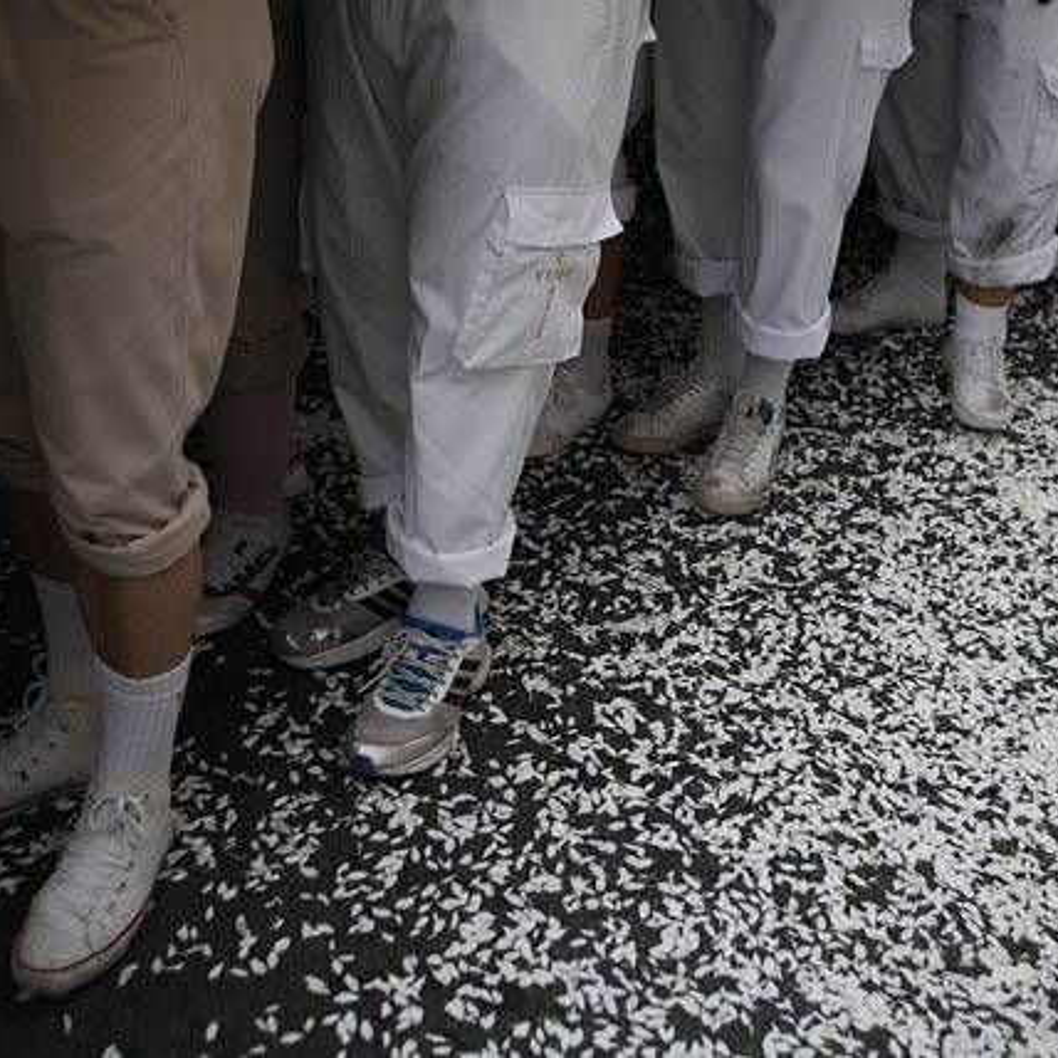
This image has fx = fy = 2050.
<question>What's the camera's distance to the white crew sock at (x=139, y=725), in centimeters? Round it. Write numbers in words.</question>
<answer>one hundred ninety-six centimetres</answer>
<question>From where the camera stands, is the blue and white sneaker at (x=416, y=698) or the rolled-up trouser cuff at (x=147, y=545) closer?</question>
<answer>the rolled-up trouser cuff</answer>
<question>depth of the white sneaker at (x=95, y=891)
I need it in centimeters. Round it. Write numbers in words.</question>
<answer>one hundred ninety-six centimetres</answer>
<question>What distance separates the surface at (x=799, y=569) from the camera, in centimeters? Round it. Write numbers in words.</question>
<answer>two hundred fifty-four centimetres</answer>
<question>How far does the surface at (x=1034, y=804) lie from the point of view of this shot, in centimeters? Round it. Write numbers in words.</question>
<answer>two hundred twenty-two centimetres</answer>
